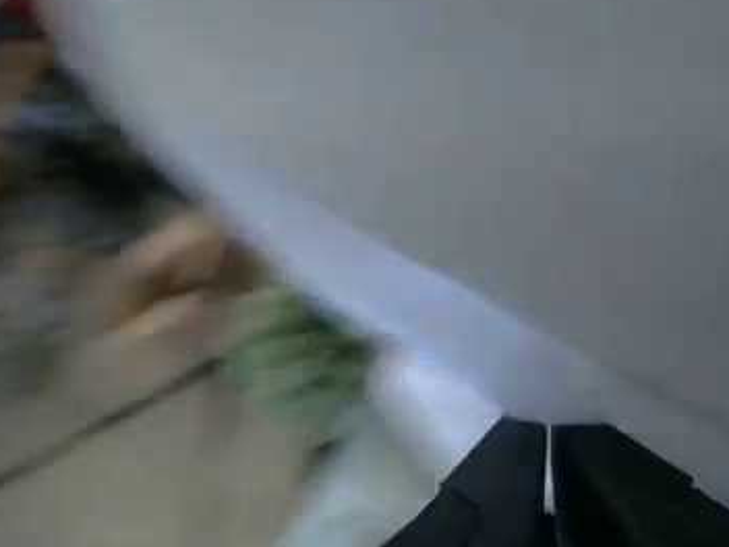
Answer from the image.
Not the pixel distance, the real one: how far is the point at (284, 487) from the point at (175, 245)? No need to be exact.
0.9 metres
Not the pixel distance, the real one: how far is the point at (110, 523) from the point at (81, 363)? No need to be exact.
1.1 metres
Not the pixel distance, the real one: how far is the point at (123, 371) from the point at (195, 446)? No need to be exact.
0.8 metres
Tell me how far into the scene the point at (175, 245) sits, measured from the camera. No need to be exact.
2.4 metres
